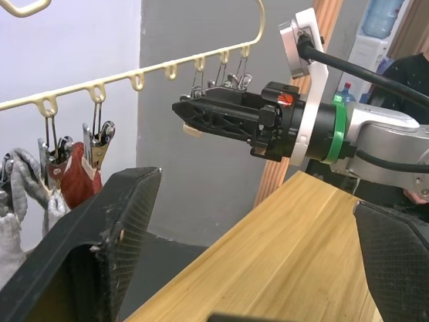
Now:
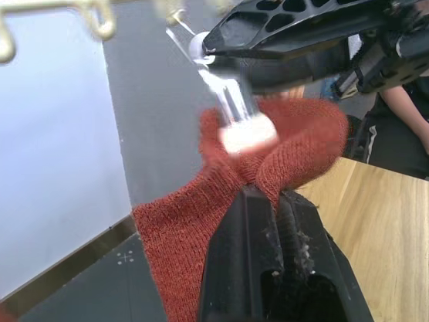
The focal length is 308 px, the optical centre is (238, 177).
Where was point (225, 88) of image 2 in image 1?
moved
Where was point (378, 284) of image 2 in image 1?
[330, 279]
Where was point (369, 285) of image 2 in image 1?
[323, 279]
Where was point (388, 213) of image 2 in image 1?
[351, 232]
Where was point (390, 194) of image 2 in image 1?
hidden
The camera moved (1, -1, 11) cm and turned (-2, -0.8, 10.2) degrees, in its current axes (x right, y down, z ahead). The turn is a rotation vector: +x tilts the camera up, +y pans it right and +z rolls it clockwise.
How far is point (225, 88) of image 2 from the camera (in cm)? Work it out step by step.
Same point in image 1: it moved, so can't triangulate
Estimated depth ≈ 11.8 cm
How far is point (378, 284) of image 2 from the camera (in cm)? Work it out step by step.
Same point in image 1: (330, 279)
Lens distortion: small
Without the rotation = (330, 279) rotated by (2, 0.8, -10.2) degrees = (349, 250)
Parallax in y = 250 - 284 = -34 px
Pixels from centre = 250 - 177 = 73 px
Depth = (focal length × move down - pixels from centre × move ahead) / parallax = (308 × (-1) - 73 × 11) / (-34) = (-308 - 803) / (-34) = -1111 / (-34) = 32.7 cm
